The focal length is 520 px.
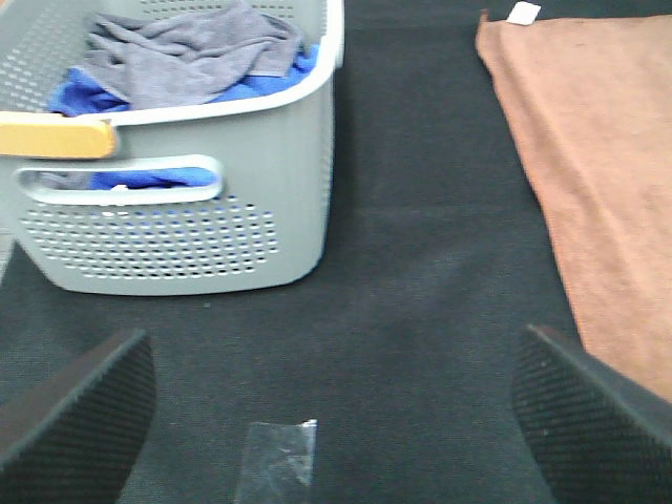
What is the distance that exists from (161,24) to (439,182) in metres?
0.358

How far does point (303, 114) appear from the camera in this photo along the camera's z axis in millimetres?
298

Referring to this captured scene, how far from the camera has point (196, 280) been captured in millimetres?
402

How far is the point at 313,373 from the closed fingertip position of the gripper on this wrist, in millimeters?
268

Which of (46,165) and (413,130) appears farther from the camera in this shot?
(413,130)

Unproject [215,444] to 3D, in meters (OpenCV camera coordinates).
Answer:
(-0.079, 0.143, 0.347)

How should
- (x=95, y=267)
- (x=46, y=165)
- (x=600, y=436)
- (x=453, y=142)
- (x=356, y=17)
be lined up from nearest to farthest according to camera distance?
(x=600, y=436) < (x=46, y=165) < (x=95, y=267) < (x=453, y=142) < (x=356, y=17)

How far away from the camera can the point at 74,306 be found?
0.421 meters

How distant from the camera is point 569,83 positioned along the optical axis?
0.600 m

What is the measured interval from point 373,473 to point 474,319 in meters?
0.139

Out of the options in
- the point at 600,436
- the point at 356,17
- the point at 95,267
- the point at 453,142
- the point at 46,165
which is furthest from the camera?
the point at 356,17

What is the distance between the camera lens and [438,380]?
372 millimetres

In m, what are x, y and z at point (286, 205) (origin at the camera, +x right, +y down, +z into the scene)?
(-0.032, -0.016, 0.347)

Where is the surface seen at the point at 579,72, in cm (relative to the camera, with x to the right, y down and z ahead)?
(28.6, -18.3, 61.2)

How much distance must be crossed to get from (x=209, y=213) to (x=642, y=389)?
0.288 meters

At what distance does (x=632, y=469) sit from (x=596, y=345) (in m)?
0.345

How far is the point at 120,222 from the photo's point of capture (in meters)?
0.344

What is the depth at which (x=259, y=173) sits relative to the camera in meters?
0.317

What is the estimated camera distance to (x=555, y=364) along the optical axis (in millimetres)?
102

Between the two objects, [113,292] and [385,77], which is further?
[385,77]

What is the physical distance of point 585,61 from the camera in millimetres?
627

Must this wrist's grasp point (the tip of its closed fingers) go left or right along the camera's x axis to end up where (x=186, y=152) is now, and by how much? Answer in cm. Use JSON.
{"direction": "left", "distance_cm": 8.3}

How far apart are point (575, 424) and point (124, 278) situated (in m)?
0.365

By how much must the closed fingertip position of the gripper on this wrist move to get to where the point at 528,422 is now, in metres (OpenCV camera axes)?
(0.043, 0.010, -0.007)

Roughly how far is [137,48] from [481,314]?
430 millimetres

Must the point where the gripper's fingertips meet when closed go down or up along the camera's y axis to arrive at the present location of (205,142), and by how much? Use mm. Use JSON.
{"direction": "up", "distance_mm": 80}

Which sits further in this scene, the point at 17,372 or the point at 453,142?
the point at 453,142
